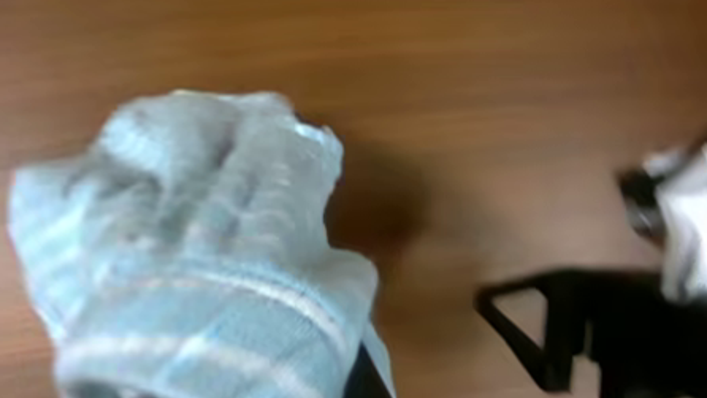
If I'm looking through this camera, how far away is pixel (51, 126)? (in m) 0.385
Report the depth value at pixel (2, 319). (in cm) 36.8
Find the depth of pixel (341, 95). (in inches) 16.9
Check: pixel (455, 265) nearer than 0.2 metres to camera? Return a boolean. false
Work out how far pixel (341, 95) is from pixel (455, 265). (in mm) 169
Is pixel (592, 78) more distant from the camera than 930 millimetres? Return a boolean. false
